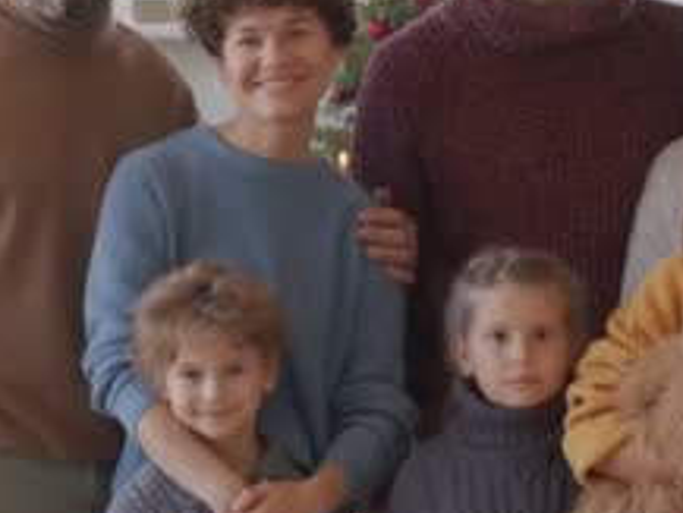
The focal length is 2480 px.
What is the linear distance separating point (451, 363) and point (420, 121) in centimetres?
28

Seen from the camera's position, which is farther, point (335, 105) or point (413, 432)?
point (335, 105)

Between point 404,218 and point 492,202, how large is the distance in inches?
5.3

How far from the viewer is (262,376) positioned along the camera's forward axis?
2.65 metres

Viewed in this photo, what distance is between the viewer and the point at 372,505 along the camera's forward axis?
2754 mm

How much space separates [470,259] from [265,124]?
0.89 ft

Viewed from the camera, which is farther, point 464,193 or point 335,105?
point 335,105

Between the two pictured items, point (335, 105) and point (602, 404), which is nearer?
point (602, 404)

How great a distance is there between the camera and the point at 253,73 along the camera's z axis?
106 inches

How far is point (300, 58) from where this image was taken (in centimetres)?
271

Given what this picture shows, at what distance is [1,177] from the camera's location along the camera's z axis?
111 inches

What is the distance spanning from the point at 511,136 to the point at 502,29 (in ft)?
0.40

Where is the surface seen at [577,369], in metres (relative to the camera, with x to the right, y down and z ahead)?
(0.25, 0.12, 2.61)

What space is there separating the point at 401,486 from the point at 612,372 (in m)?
0.29

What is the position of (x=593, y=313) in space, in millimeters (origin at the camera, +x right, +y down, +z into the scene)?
(287, 65, 2836)

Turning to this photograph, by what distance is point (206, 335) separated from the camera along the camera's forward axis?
257 cm

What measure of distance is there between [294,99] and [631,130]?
41 cm

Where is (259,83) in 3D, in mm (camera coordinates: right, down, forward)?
(-89, -189, 2699)

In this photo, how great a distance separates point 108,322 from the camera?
269cm

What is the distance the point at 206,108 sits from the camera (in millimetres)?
8394

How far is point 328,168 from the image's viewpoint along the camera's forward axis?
2.77 m
